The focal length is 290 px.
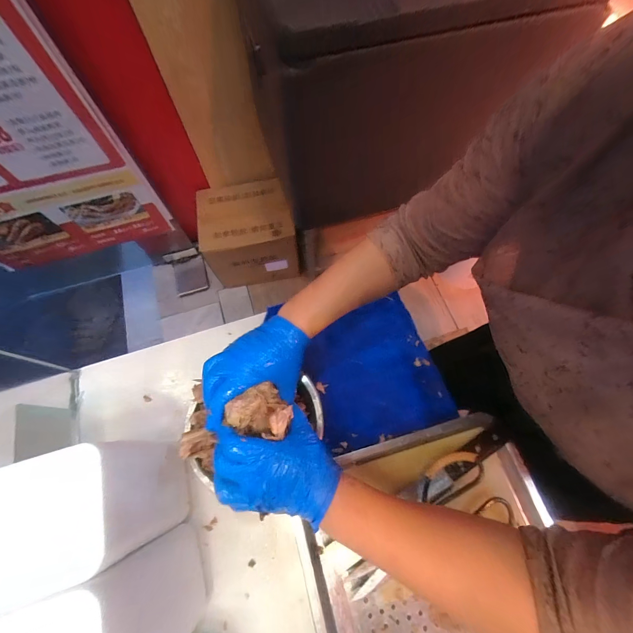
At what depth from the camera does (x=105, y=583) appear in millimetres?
256

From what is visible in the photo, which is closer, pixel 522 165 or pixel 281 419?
pixel 522 165

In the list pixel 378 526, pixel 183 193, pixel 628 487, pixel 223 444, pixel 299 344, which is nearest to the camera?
pixel 628 487

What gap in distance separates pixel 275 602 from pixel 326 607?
0.075m

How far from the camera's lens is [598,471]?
0.230m

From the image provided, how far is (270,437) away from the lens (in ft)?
1.032

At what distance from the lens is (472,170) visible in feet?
0.876

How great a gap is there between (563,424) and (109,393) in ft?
2.068

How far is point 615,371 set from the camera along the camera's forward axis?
0.656 ft

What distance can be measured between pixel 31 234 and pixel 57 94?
539 millimetres

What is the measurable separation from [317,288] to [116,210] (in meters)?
1.152

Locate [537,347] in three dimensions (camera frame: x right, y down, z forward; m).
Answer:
(0.194, 0.027, 0.259)

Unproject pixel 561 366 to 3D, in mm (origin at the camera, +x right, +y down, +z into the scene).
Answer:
(201, 41, 241)

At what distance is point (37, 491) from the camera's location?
27.8 centimetres

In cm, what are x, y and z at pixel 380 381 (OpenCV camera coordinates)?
(11.5, 11.6, 52.6)

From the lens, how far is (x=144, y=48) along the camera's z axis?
904 millimetres

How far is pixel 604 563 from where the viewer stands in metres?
0.200

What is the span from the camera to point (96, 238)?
1.210m

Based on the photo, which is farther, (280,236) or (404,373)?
(280,236)

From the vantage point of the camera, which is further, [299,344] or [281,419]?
[299,344]

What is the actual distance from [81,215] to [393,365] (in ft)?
4.162

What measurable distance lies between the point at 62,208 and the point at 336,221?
0.993 meters

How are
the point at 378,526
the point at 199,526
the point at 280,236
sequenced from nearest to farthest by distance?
1. the point at 378,526
2. the point at 199,526
3. the point at 280,236
